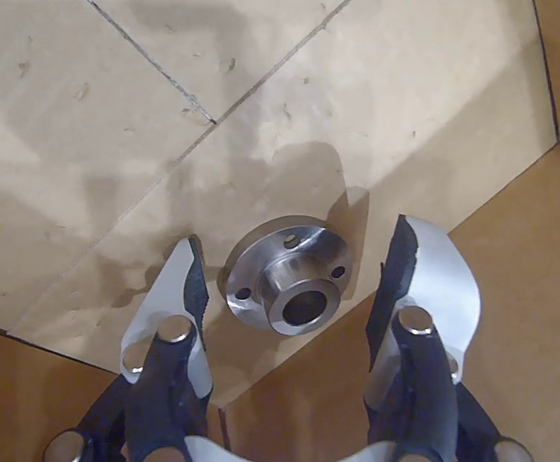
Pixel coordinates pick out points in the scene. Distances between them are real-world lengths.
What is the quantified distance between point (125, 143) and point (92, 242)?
0.043 m

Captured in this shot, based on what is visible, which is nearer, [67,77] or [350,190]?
[67,77]

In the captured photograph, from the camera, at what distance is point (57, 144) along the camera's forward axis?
0.117m

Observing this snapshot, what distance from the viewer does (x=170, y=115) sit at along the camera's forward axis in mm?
120

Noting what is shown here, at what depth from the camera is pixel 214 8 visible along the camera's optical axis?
10.6 centimetres

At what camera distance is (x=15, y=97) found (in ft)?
0.352

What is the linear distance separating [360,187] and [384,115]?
0.106 feet

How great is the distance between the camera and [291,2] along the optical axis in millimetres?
110

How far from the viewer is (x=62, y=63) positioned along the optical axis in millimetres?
106

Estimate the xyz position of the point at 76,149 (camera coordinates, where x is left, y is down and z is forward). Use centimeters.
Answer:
(7.0, -2.8, 11.9)

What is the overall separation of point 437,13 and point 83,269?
0.169 m

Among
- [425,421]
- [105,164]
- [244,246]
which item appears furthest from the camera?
[244,246]

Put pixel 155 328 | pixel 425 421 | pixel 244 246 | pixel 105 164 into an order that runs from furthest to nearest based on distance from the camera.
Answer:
pixel 244 246 > pixel 105 164 > pixel 155 328 > pixel 425 421

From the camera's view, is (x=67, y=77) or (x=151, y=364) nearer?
(x=151, y=364)

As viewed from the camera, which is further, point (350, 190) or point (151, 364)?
point (350, 190)

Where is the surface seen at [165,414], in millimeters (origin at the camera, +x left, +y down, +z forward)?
(24, 38, 69)

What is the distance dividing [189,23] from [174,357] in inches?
3.85

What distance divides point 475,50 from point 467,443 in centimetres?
13.9

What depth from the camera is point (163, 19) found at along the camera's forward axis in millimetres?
105

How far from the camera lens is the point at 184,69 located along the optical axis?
4.47 inches

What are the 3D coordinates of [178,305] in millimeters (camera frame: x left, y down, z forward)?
(29, 21, 98)

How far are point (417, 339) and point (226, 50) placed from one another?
0.342 feet

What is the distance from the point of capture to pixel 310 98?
0.127 m
